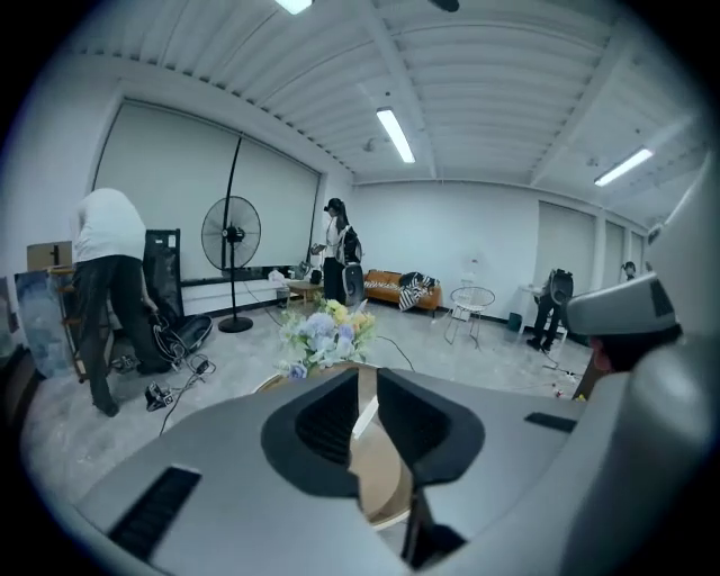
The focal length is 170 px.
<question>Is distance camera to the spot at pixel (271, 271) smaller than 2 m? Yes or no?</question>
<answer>no</answer>
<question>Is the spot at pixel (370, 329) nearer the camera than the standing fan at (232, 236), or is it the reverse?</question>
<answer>the spot at pixel (370, 329)</answer>
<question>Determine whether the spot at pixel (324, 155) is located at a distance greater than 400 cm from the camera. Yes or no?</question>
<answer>no</answer>
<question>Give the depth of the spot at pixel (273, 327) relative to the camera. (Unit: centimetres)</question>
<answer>Close to 177.6 cm.</answer>
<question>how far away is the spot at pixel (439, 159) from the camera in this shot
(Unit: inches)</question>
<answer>Somewhere near 95.9 in.</answer>
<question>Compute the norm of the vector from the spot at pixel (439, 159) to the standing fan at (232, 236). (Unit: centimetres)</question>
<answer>Somewhere around 336.3 cm.</answer>
